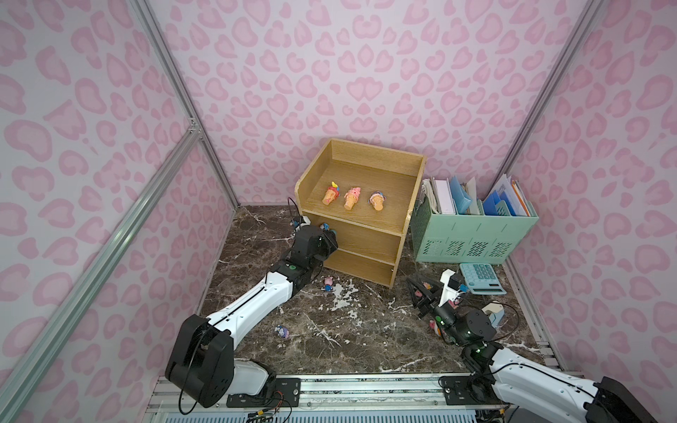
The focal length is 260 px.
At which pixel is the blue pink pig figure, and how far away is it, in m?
(328, 281), 0.953 m
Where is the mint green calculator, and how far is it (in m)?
(482, 279), 0.962 m
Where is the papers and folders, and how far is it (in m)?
(449, 196), 0.881 m
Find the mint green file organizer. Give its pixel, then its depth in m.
(438, 237), 0.909 m
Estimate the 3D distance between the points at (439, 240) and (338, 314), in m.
0.44
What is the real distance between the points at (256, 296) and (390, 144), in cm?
78.9
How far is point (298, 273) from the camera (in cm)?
61.1
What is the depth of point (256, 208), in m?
1.24
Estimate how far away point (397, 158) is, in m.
0.83
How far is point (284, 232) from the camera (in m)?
1.14
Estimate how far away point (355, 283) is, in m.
0.98
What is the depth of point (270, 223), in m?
1.18
